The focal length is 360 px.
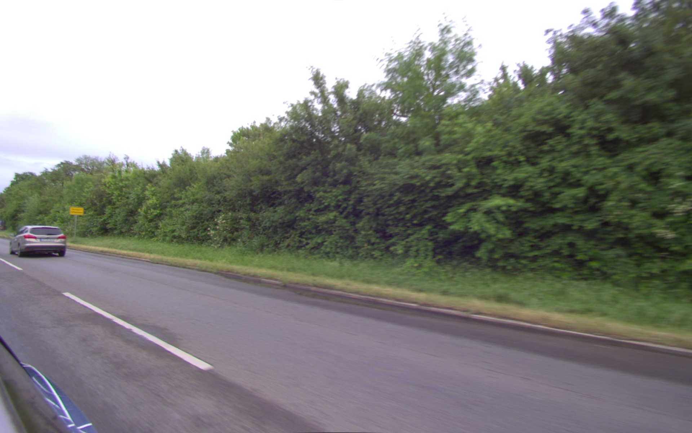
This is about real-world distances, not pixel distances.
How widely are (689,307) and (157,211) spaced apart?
27.8 m

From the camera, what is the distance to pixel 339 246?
552 inches

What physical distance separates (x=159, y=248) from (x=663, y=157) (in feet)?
75.5

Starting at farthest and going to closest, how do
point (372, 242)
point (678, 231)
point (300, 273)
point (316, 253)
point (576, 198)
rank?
1. point (316, 253)
2. point (372, 242)
3. point (300, 273)
4. point (576, 198)
5. point (678, 231)

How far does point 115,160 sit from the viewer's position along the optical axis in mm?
48372

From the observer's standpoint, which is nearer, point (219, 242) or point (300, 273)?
point (300, 273)

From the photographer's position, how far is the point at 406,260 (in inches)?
472

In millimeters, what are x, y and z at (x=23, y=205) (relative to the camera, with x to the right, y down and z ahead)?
(-56100, -1683, 63688)

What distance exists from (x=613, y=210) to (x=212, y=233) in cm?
1718

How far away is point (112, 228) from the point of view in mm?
30385

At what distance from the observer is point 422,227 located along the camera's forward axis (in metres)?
12.0

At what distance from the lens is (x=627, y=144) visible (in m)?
8.63

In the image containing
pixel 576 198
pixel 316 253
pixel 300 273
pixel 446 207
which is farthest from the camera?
pixel 316 253

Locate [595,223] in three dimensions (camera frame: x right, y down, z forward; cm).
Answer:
(588, 18, 831)

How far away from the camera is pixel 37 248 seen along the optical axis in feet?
51.2

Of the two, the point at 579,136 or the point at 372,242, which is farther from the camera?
the point at 372,242

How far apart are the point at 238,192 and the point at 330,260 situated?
7.40 metres

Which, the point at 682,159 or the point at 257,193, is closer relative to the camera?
the point at 682,159

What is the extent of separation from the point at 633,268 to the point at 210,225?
19.1 m

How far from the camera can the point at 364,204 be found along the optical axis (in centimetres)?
1395

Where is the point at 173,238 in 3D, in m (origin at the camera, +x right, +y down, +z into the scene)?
(-10.77, 1.47, 23.19)

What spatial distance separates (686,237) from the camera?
7280mm

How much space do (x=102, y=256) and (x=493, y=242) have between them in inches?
782
